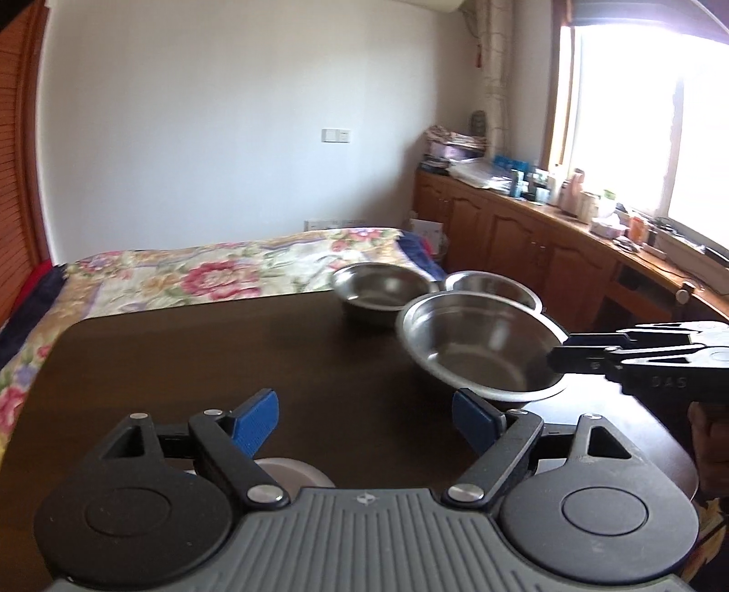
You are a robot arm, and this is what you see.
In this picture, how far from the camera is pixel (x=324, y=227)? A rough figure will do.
~2.2 m
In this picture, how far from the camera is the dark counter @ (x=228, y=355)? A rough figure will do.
~0.3 m
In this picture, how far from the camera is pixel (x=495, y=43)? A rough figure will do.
~1.5 m
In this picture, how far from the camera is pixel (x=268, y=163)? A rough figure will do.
~1.9 m
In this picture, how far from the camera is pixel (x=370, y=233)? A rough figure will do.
~1.5 m
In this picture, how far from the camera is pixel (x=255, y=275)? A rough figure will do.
~1.1 m
